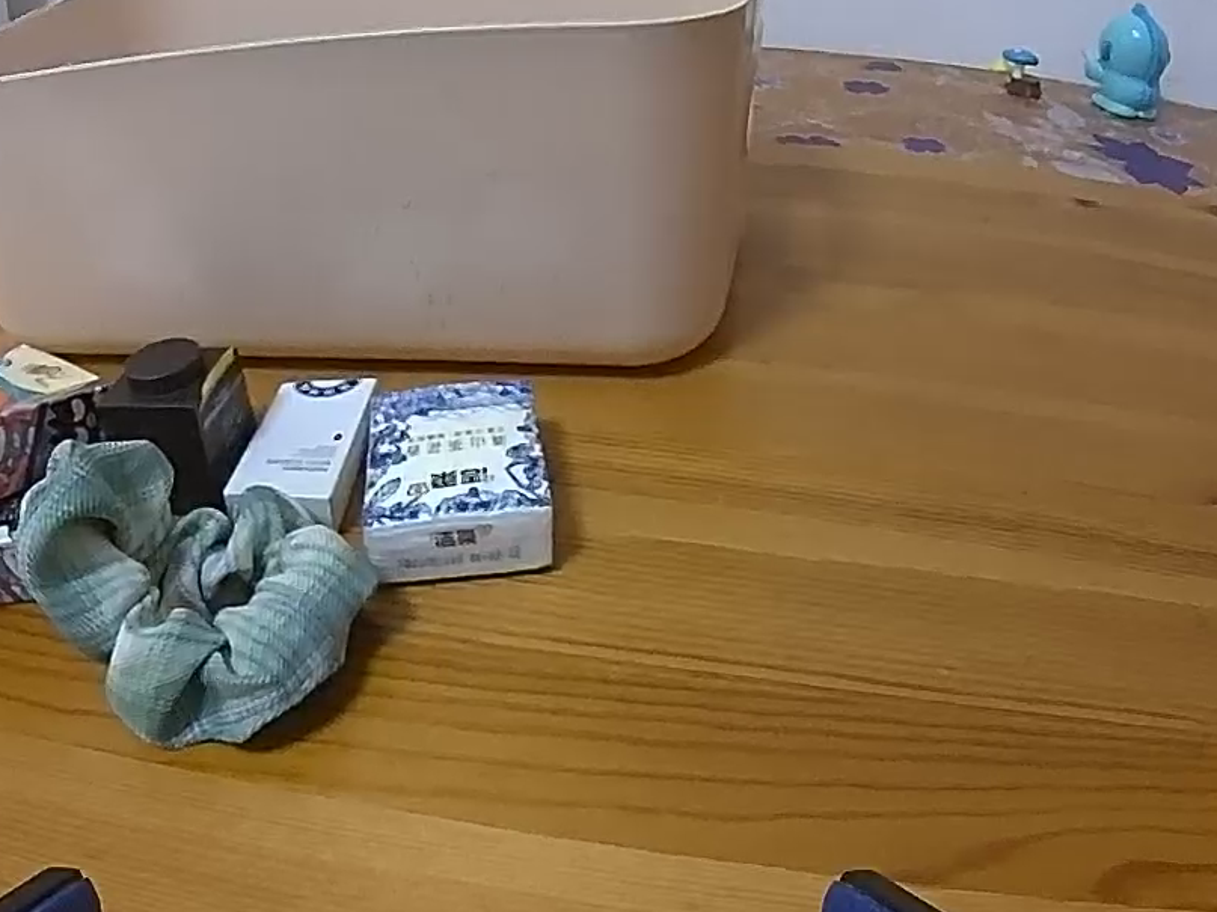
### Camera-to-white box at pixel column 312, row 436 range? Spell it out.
thirty-two centimetres

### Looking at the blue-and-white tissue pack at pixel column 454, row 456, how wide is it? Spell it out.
five centimetres

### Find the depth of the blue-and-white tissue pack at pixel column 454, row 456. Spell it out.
thirty centimetres

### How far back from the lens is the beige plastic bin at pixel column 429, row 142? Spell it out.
thirty centimetres

